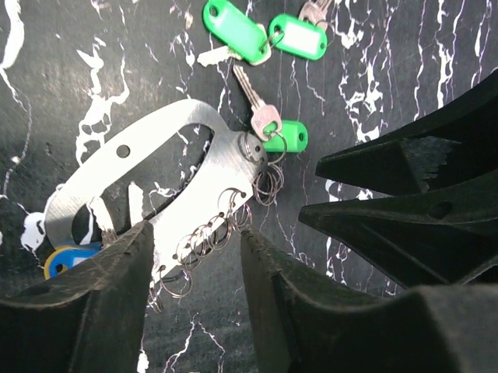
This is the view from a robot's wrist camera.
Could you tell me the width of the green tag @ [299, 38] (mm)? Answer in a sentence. I'd say 23 millimeters.
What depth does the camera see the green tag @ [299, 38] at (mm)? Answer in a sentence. The depth is 228 millimeters.
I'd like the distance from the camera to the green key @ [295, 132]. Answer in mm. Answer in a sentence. The green key @ [295, 132] sits about 237 millimeters away.
